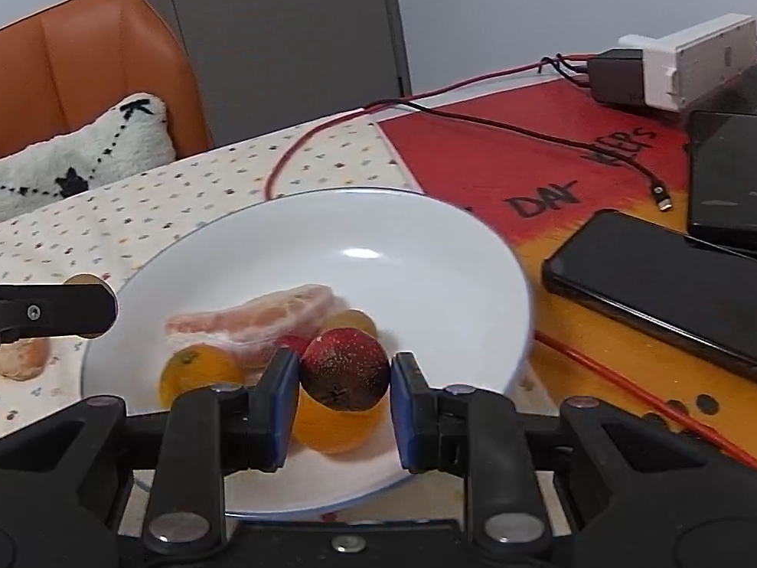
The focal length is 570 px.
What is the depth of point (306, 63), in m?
1.867
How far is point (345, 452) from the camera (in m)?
0.219
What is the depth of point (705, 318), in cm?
23.0
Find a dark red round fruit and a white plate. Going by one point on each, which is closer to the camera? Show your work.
Dark red round fruit: pixel (342, 362), depth ≈ 13.4 cm
White plate: pixel (445, 289), depth ≈ 27.5 cm
Depths: 13.4 < 27.5
Closer: dark red round fruit
